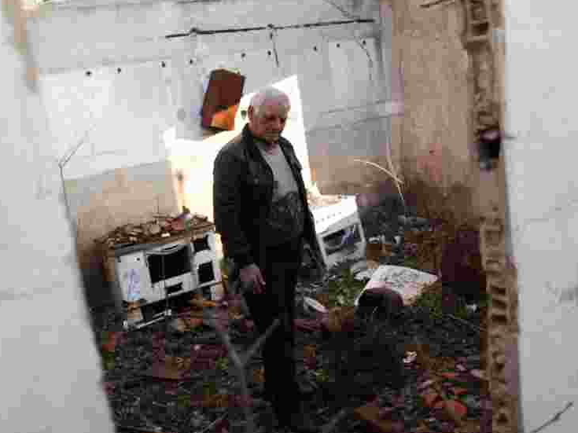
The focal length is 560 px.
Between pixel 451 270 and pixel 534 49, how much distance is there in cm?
350

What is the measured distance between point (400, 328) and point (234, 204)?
7.97 ft

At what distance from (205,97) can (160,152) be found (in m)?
0.82

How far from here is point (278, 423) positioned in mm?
3588

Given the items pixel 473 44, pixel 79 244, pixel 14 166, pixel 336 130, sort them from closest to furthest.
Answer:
1. pixel 14 166
2. pixel 473 44
3. pixel 79 244
4. pixel 336 130

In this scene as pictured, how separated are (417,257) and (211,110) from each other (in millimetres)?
2933

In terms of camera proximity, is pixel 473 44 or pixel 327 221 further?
pixel 327 221

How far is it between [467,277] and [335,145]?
2900 mm

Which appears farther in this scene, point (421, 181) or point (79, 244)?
point (421, 181)

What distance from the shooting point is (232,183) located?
3.06 metres

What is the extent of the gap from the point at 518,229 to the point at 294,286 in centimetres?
151

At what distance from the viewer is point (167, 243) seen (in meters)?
5.65

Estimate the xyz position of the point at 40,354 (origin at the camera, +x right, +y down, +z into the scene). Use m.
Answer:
(-0.62, 0.35, 1.39)

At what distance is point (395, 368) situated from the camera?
392 cm

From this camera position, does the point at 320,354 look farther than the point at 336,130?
No

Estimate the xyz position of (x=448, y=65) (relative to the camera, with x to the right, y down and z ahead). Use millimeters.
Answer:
(1998, -1895, 7057)

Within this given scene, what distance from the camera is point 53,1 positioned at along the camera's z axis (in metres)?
5.37

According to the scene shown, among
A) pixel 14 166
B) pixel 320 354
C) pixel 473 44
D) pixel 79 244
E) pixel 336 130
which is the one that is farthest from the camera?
pixel 336 130

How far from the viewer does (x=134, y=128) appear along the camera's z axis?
5.97m

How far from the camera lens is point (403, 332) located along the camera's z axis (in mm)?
4851

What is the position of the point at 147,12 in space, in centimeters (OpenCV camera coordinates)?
(-153, -220, 593)

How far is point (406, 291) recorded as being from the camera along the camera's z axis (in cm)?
553

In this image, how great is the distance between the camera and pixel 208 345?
5.08 metres
